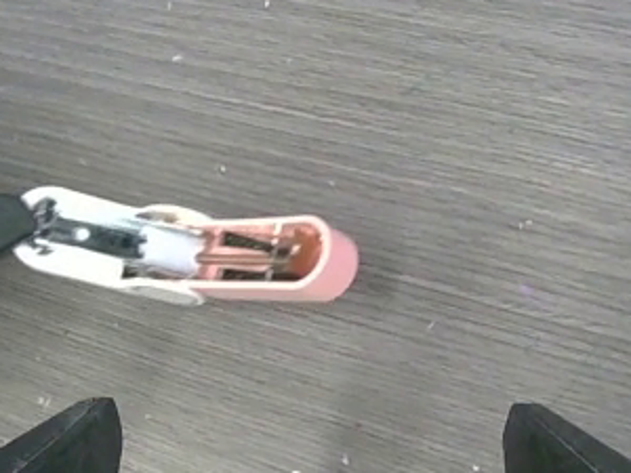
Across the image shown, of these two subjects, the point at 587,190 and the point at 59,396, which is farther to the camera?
the point at 59,396

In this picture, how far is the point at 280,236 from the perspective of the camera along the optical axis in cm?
24.6

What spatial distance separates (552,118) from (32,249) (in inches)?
7.20

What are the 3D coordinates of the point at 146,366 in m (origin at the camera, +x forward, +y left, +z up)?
(0.311, 0.064, -0.050)

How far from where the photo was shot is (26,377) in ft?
1.058

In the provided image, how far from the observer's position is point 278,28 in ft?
1.107

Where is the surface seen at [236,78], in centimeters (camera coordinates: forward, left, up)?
(33.6, 3.1, 6.2)

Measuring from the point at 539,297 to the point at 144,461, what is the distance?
0.507ft

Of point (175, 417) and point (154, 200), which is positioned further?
point (154, 200)

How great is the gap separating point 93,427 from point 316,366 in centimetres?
16.5

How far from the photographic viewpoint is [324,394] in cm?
29.0

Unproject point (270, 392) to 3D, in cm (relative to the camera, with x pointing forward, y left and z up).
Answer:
(29.6, 1.6, -5.7)

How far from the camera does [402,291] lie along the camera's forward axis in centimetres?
29.4

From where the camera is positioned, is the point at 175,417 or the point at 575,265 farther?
the point at 175,417

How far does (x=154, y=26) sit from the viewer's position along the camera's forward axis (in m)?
0.353

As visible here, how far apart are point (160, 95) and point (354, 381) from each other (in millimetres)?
143

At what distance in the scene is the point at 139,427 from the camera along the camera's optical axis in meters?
0.305

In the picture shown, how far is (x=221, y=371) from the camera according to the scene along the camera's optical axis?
0.993 ft

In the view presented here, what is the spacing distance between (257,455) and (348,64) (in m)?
0.151

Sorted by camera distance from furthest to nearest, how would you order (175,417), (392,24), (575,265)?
(392,24) > (175,417) > (575,265)

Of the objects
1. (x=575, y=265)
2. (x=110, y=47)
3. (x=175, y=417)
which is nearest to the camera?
(x=575, y=265)

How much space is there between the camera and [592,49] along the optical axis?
30.1 centimetres

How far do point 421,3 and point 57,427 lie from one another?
244mm
